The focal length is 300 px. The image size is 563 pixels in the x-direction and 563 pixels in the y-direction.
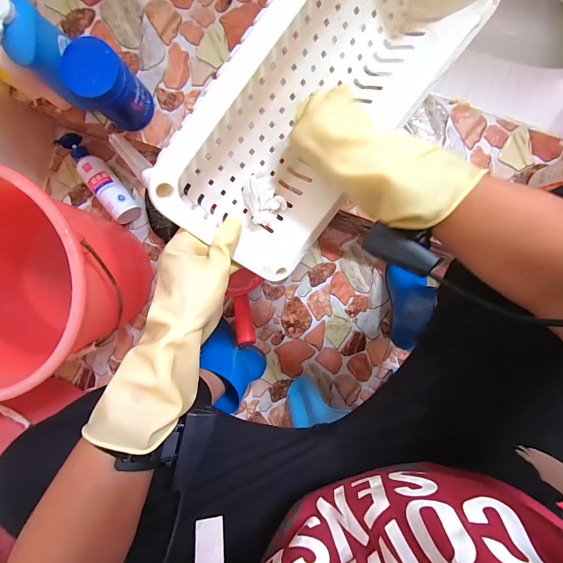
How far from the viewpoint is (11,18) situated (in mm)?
405

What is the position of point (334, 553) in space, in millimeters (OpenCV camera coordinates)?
(38, 197, 215)

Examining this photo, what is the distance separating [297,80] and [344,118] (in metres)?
0.131

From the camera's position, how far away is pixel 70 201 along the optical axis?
719 mm

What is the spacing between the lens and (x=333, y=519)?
0.234 metres

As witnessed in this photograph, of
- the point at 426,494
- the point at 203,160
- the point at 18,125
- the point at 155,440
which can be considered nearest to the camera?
the point at 426,494

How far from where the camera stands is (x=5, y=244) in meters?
0.585

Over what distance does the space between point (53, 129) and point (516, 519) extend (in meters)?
0.997

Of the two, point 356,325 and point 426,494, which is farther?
point 356,325

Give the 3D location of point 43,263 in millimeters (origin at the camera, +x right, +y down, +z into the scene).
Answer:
(-512, -38, 639)

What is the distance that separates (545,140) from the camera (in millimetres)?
563

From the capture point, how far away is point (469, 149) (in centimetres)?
56.4

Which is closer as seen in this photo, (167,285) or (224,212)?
(167,285)

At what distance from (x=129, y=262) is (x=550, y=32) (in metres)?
0.974

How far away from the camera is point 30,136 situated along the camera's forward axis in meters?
0.658

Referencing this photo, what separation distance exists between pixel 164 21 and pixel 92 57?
0.667 feet

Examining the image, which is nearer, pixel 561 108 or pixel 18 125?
pixel 561 108

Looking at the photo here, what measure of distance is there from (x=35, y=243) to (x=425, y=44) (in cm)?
78.2

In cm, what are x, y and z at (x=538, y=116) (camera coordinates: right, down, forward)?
(49.6, -31.8, 57.3)

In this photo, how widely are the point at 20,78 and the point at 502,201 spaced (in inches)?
28.02

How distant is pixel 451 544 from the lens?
155 millimetres

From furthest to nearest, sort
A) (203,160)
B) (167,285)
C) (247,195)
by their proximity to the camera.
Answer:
(247,195) → (203,160) → (167,285)

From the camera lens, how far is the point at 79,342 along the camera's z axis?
43.0cm
